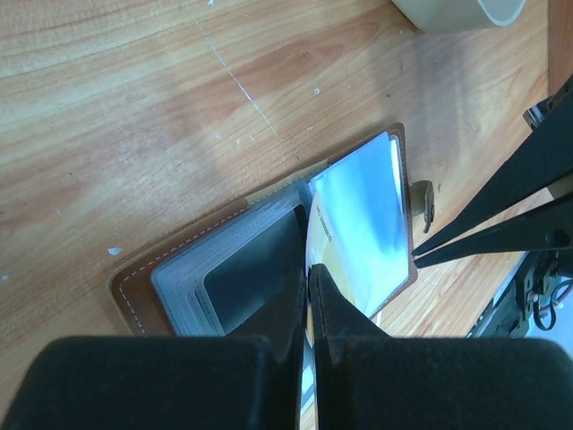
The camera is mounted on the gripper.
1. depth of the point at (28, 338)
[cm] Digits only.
11.7
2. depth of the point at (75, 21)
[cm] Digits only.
11.1
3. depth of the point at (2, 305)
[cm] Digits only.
11.2
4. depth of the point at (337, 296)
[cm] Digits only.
10.1
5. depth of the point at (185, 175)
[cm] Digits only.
13.9
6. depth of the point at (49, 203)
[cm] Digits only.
11.4
